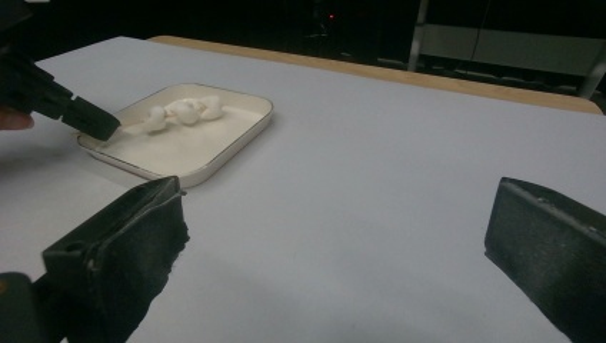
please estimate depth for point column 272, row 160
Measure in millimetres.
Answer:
283mm.
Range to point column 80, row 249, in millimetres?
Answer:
55mm.
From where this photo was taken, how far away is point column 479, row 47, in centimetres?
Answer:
143.1cm.
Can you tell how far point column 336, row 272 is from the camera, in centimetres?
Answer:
19.1cm.
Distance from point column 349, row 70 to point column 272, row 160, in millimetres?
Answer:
279mm.
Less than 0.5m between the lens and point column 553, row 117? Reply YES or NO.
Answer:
YES.
